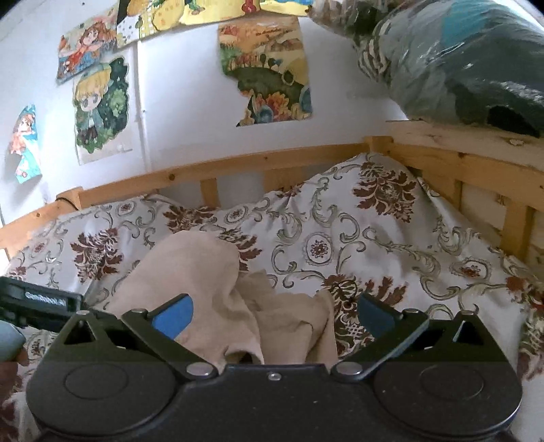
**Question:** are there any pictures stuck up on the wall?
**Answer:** yes, there are several colourful pictures on the wall.

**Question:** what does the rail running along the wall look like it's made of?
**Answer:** it looks like light-coloured wood.

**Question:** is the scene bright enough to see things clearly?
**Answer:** yes, it's well lit and most things are easy to make out.

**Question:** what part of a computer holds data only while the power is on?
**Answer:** the ram

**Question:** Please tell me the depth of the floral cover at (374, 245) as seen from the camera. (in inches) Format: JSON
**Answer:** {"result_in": 16.8}

